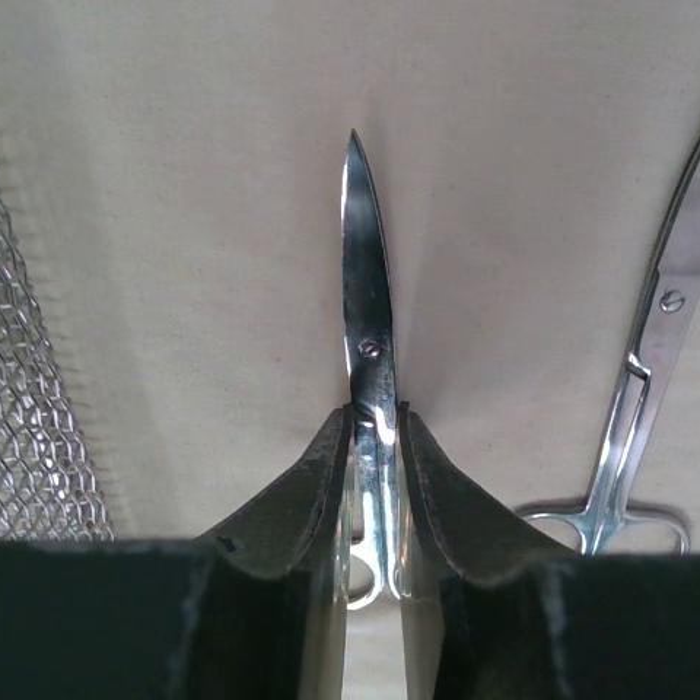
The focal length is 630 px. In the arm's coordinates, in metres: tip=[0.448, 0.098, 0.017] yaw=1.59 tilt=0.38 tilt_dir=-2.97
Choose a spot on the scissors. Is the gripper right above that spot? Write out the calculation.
Scissors: at (365, 269)
Going straight down, the gripper lands at: (375, 418)
Gap right in the image ≈ -0.001 m
Gap up in the image ≈ 0.039 m
Image right, in the arm's axes = (cos(yaw), sin(yaw)) = (cos(1.59), sin(1.59)) = (-0.019, 1.000)
Image up, in the arm's axes = (-sin(yaw), cos(yaw)) = (-1.000, -0.019)
Move = gap right · image right + gap up · image up = -0.001 · (-0.019, 1.000) + 0.039 · (-1.000, -0.019) = (-0.039, -0.002) m
New position = tip + move = (0.448, 0.098) + (-0.039, -0.002) = (0.409, 0.096) m
Length of the move = √((-0.039)² + (-0.002)²) = 0.039 m
Lined up (within 0.02 m)? 0.039 ≥ 0.02, so no
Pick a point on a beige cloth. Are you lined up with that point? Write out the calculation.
Beige cloth: at (172, 110)
Going straight down, the gripper lands at: (375, 418)
Gap right in the image ≈ -0.037 m
Gap up in the image ≈ 0.071 m
Image right, in the arm's axes = (cos(yaw), sin(yaw)) = (cos(1.59), sin(1.59)) = (-0.019, 1.000)
Image up, in the arm's axes = (-sin(yaw), cos(yaw)) = (-1.000, -0.019)
Move = gap right · image right + gap up · image up = -0.037 · (-0.019, 1.000) + 0.071 · (-1.000, -0.019) = (-0.070, -0.038) m
New position = tip + move = (0.448, 0.098) + (-0.070, -0.038) = (0.378, 0.060) m
Length of the move = √((-0.070)² + (-0.038)²) = 0.080 m
Lined up (within 0.02 m)? 0.080 ≥ 0.02, so no
